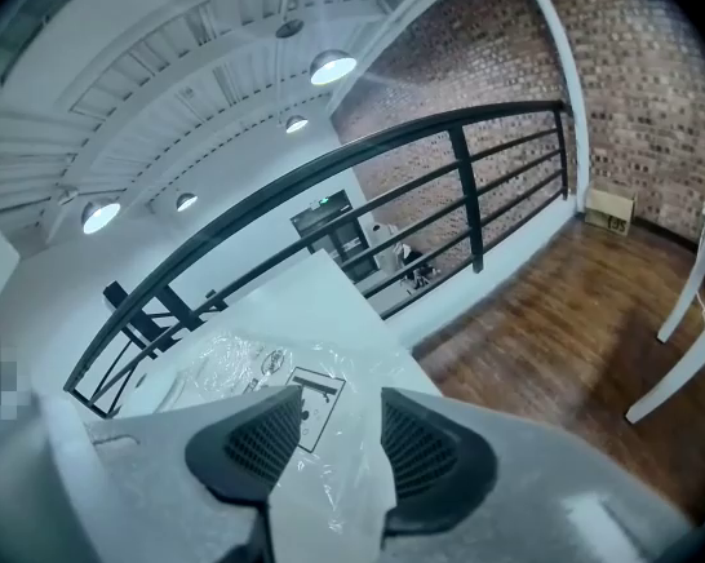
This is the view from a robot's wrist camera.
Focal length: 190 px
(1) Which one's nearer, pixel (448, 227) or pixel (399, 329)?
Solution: pixel (399, 329)
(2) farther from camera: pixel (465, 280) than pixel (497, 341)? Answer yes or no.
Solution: yes
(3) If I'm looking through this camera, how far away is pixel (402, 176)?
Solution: 402.3 cm
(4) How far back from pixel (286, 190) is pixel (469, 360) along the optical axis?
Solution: 25.0 cm
